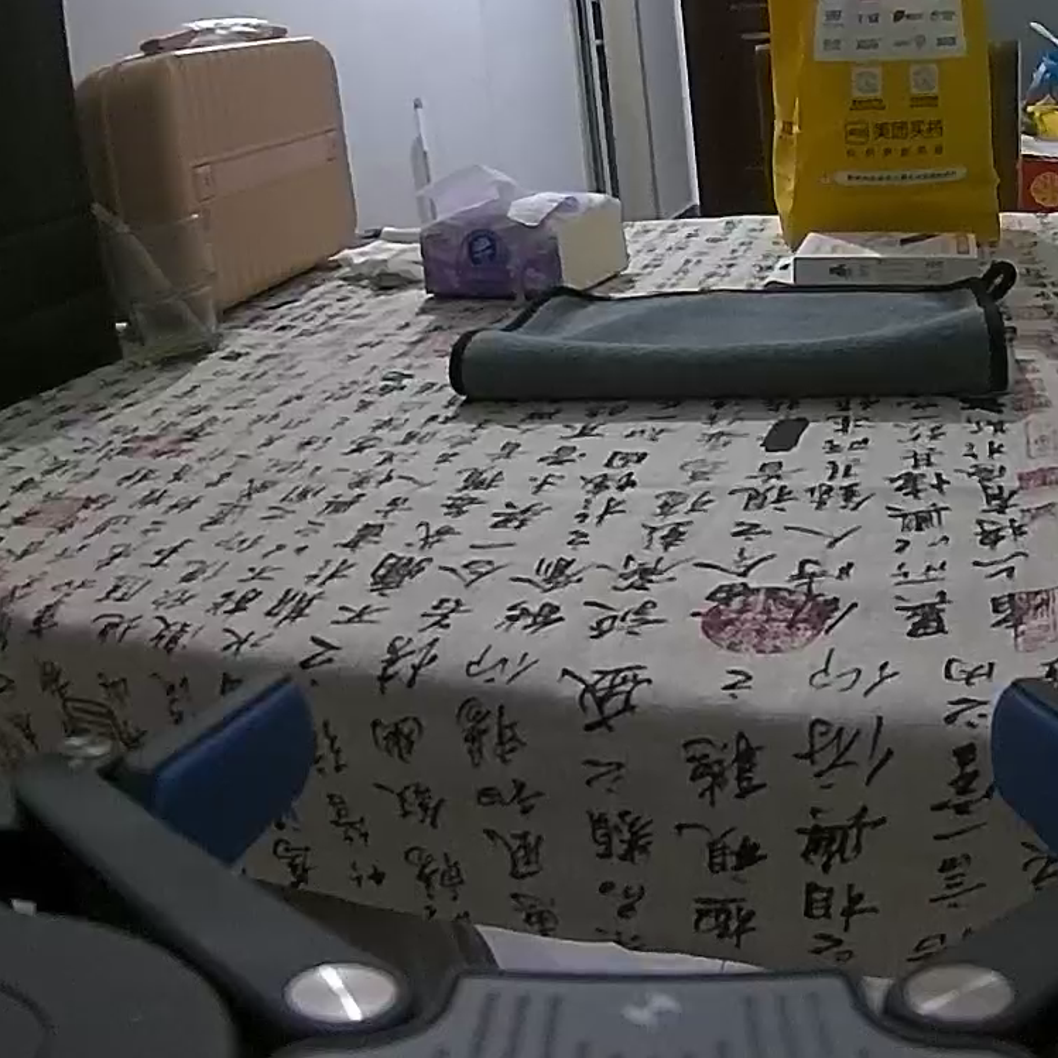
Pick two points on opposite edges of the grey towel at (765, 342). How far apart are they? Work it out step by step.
Actual size ≈ 28.5 cm
Opposite edges: (451, 362), (1005, 328)
Size in the image = sqrt((1005 - 451)^2 + (362 - 328)^2) = 555 px
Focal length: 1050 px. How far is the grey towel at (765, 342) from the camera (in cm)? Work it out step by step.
Depth = focal length * actual size / size in the image = 1050 * 28.5 / 555 = 53.9 cm
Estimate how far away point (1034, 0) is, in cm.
293.5
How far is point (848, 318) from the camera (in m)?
0.605
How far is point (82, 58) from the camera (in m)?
3.343
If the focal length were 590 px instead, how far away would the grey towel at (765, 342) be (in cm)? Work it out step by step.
Depth = focal length * actual size / size in the image = 590 * 28.5 / 555 = 30.3 cm
